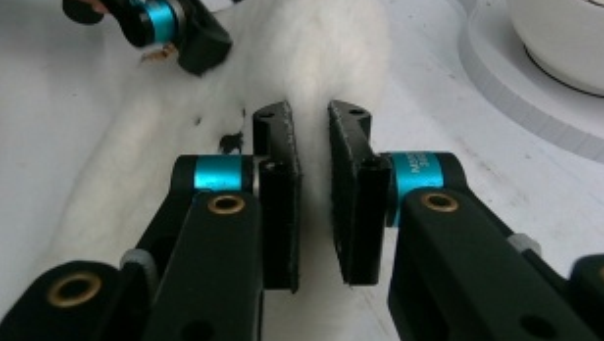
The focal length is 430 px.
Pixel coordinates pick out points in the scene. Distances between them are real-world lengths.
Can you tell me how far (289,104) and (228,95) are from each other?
1.68 inches

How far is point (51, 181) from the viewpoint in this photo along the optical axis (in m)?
0.190

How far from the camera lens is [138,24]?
5.67 inches

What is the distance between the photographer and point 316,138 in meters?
0.117

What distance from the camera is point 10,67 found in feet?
0.779

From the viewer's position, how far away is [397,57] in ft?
0.925

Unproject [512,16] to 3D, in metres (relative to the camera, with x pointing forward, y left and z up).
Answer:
(0.256, -0.124, 0.091)

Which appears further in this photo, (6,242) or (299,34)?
(6,242)

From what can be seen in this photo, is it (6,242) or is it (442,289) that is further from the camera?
(6,242)

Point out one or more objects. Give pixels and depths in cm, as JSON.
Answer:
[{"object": "plush", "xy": [320, 28], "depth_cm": 12.0}]

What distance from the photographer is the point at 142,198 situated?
6.80 inches

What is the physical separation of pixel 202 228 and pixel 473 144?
0.201 metres

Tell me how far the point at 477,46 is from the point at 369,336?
203 millimetres

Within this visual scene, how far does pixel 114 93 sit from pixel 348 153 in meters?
0.183

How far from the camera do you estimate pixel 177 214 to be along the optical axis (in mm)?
83

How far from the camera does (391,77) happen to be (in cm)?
26.7

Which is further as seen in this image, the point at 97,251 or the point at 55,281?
the point at 97,251

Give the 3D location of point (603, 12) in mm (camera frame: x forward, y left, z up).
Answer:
(203, -138, 73)
